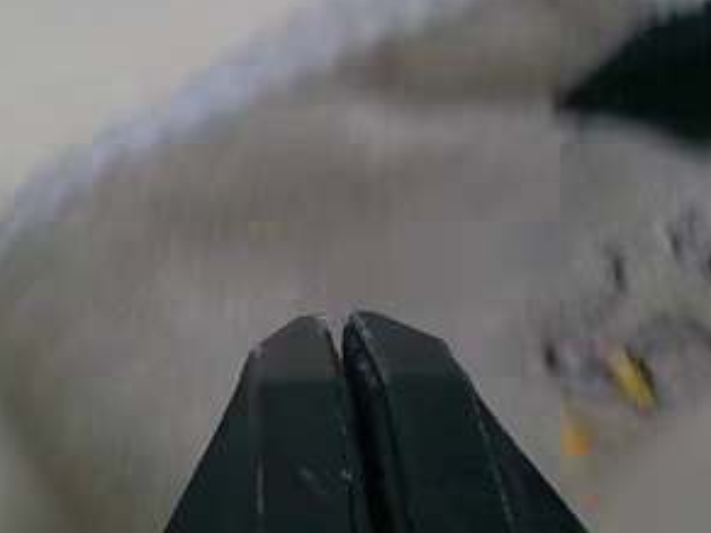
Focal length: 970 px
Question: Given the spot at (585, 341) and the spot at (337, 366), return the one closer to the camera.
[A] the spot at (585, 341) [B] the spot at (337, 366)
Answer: [B]

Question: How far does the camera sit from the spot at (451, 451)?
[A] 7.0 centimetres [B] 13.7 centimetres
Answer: [A]

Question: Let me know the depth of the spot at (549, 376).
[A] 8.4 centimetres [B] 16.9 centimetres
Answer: [B]

